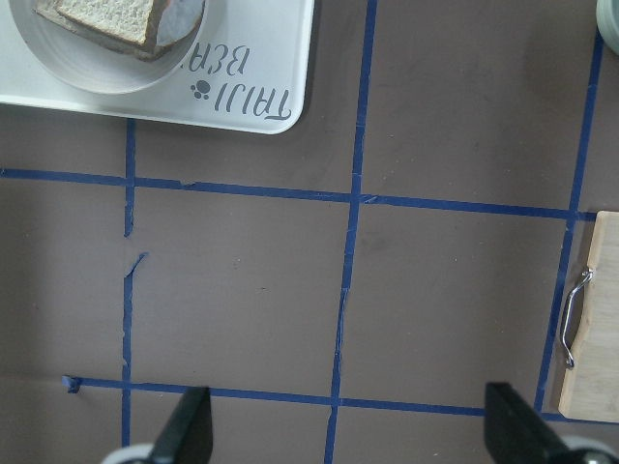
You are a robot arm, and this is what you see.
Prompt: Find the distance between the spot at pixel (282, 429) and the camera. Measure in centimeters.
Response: 53.1 cm

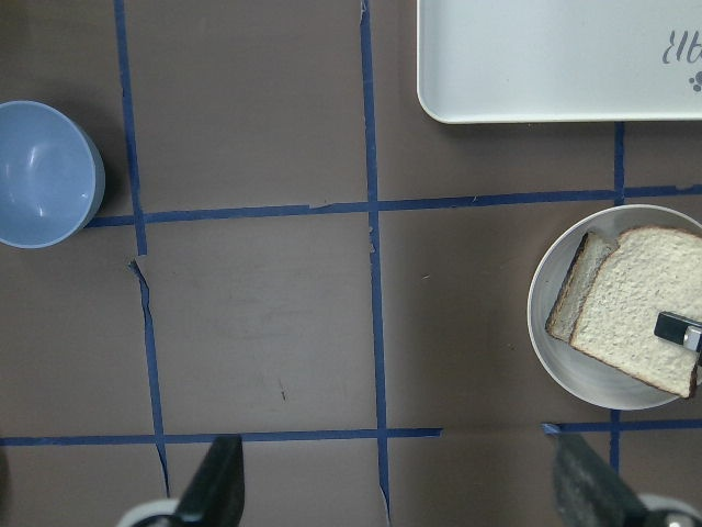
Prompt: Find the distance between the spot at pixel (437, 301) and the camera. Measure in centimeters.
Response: 51.8 cm

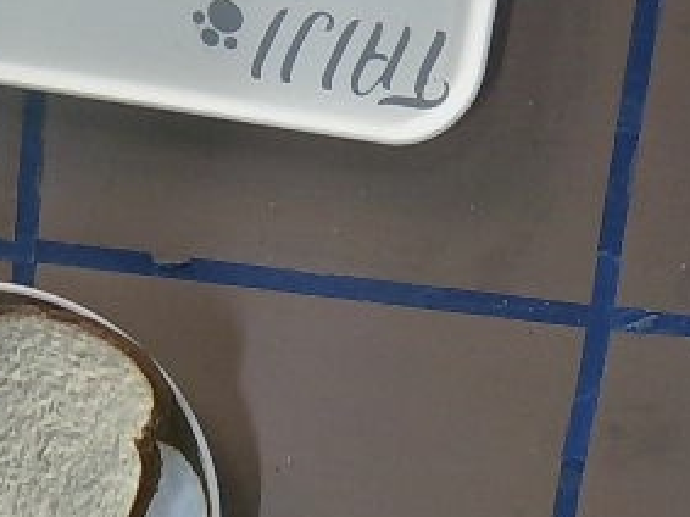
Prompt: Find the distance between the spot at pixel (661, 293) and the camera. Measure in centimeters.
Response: 47.4 cm

